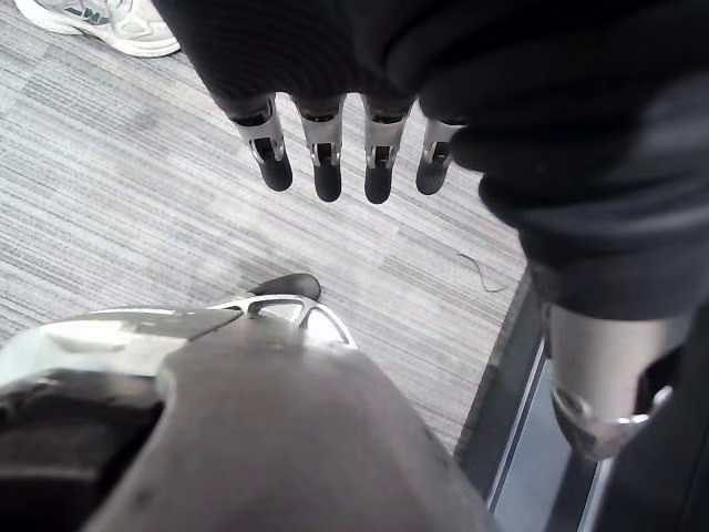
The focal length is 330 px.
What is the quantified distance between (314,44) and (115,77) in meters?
0.658

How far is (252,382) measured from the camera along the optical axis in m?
0.109

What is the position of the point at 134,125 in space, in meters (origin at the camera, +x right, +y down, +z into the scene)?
(-0.367, -0.239, 0.535)

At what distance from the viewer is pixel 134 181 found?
0.532 meters

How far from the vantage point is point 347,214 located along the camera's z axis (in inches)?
23.00

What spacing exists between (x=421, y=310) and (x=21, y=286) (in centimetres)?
62.6

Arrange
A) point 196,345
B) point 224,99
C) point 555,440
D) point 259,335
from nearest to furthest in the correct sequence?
point 224,99, point 196,345, point 259,335, point 555,440

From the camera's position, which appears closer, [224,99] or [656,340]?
[656,340]

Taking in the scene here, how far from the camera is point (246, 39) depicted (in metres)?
0.074

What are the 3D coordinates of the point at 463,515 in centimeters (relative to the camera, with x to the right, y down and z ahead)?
(2.6, 6.3, 8.9)

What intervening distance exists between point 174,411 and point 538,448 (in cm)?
56.9

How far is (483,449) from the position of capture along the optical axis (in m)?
0.560

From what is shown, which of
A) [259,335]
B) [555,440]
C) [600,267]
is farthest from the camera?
[555,440]

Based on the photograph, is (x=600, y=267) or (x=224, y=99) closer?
(x=600, y=267)

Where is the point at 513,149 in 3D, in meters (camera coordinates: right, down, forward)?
(0.027, -0.023, 0.060)

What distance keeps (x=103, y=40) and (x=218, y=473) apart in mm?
735

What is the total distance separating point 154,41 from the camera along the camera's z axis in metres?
0.544

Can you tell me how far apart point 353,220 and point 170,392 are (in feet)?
1.670

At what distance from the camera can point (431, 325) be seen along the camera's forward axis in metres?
0.598

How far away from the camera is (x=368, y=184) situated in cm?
18.3

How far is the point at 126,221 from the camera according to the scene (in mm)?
528

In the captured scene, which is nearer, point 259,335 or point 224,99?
point 224,99
